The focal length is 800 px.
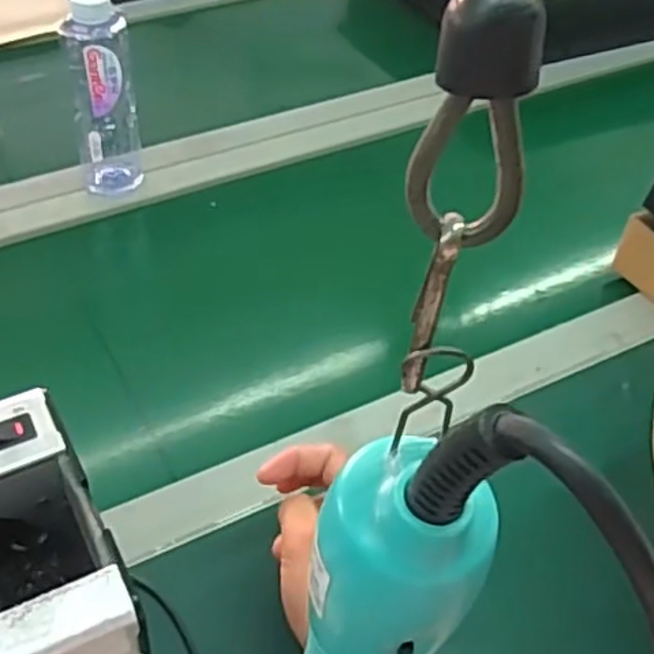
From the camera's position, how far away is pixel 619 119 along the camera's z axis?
1133 millimetres

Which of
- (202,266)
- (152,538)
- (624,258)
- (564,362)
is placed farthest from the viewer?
(202,266)

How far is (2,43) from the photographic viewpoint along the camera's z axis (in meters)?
0.986

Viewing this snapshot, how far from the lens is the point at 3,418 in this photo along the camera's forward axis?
34.4 centimetres

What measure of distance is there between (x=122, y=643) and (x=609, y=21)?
91.7 cm

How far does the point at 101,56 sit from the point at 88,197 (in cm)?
14.2

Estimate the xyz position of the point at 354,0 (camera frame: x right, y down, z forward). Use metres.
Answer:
(0.037, -0.489, 1.214)

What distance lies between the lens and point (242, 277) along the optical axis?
36.07 inches

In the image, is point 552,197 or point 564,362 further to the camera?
point 552,197

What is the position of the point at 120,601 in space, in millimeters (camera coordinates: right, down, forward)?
(-77, 102, 293)

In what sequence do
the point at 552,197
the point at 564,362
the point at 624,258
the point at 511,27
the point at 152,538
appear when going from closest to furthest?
the point at 511,27 → the point at 152,538 → the point at 564,362 → the point at 624,258 → the point at 552,197

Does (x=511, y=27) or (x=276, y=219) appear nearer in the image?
(x=511, y=27)

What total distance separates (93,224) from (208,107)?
2.078 ft

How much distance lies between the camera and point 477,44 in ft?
0.372

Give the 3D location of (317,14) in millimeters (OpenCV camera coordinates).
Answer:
(-19, -507, 1305)

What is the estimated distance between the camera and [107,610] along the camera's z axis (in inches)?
11.43

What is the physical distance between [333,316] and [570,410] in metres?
0.424

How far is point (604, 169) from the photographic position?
1.170 m

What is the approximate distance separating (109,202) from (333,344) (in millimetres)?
358

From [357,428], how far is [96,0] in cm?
39.0

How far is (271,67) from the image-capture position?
1.352m

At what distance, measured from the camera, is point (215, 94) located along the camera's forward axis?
1341 millimetres

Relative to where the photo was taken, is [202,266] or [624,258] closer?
[624,258]
